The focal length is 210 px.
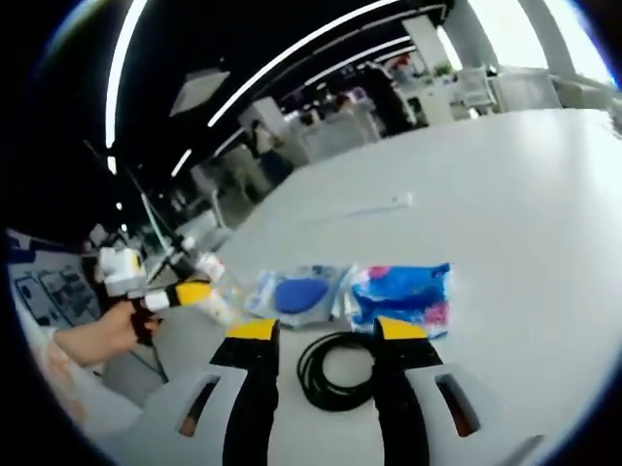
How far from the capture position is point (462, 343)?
0.524 ft

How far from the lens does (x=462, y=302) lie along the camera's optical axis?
0.651 ft

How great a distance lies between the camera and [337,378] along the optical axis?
20.0 centimetres

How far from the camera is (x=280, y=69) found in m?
3.338

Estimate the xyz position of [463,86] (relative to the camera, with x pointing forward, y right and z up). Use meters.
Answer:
(1.821, 1.923, 1.921)

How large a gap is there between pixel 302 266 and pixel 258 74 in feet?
14.155

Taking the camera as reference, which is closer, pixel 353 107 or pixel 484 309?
pixel 484 309

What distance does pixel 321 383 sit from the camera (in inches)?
7.64

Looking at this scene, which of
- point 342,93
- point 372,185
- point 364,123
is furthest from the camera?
point 342,93

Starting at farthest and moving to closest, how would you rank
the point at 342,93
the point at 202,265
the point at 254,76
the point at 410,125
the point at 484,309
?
the point at 254,76, the point at 342,93, the point at 410,125, the point at 202,265, the point at 484,309

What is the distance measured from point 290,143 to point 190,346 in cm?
379.5

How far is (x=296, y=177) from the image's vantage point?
1.092 m

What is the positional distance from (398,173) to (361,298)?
0.415m

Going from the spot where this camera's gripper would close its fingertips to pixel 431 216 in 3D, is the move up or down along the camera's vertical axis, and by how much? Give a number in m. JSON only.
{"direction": "up", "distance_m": 0.074}

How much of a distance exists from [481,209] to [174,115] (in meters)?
4.058

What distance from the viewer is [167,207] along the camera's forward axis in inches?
150.95

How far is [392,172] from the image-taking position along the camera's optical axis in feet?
1.884

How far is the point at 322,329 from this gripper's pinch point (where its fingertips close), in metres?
0.174

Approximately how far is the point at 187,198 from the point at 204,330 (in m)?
4.888

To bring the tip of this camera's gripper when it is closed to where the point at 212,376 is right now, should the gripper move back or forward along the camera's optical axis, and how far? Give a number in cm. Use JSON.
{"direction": "back", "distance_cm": 7.6}

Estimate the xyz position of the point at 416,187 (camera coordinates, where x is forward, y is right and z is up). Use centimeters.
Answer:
(44.6, 22.2, 9.3)

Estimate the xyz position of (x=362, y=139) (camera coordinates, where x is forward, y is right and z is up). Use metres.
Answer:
(1.045, 0.222, 0.481)

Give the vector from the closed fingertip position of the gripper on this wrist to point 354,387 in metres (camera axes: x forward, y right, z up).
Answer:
(0.045, 0.023, -0.121)

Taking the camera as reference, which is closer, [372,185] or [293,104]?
[372,185]

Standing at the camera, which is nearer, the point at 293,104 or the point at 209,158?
the point at 293,104

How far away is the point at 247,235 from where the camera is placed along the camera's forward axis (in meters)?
0.747

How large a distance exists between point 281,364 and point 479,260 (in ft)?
1.050
